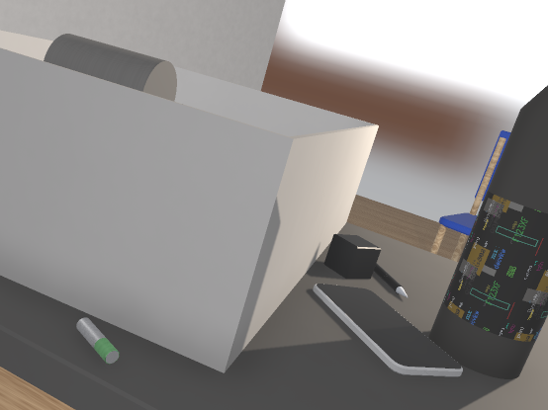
Between the phone at (388, 332) and the bottle at (537, 211), the distance is 165 millimeters.
By my estimate, point (498, 156) is 2541 millimeters from the camera.
The distance from the camera to the phone at (388, 332) is 525 millimeters.
The difference in camera distance, the bottle at (537, 211) minus the battery at (98, 341), is 125 millimeters.
Seen from the camera, point (316, 113) lies at a depth of 941 millimeters.
From the lens, point (351, 252) is about 663 millimeters away.
Looking through the camera, point (338, 219) is about 813 millimeters away.
Seen from the camera, point (11, 43) lies at a depth of 633 millimeters.
